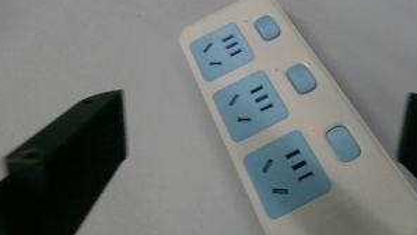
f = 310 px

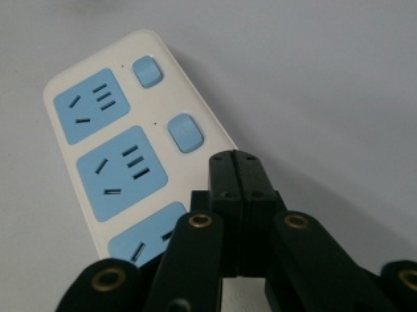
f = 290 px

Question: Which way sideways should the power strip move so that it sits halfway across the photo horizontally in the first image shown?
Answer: left

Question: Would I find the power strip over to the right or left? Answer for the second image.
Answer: left

